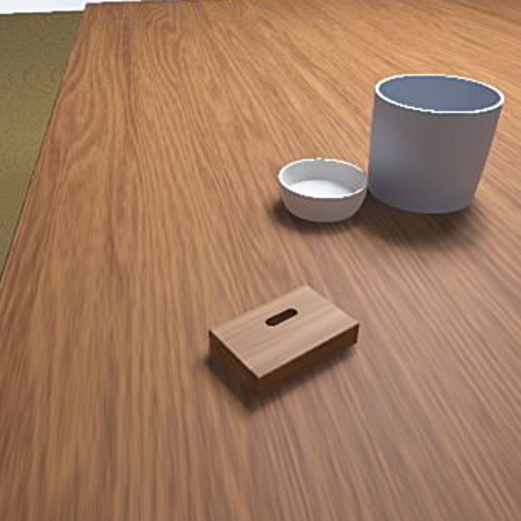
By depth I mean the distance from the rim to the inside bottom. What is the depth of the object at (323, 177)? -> Approx. 1.7 cm
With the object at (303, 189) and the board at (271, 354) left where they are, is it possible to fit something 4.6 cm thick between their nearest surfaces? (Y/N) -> Y
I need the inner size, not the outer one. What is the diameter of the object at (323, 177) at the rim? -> Approx. 6.3 cm
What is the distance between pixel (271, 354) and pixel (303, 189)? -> Approx. 19.6 cm
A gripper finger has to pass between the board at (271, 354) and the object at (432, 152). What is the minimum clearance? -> Approx. 13.8 cm
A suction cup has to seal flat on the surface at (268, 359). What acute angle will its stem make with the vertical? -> Approx. 0°
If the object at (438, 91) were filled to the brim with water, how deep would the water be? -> Approx. 7.0 cm
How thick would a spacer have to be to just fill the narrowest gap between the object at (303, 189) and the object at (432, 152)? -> Approx. 1.0 cm
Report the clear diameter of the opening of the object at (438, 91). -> Approx. 8.5 cm
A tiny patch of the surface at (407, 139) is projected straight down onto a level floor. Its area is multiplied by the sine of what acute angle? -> Approx. 1°
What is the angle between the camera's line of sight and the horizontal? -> Approx. 34°
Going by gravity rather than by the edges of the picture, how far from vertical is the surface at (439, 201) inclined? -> Approx. 5°
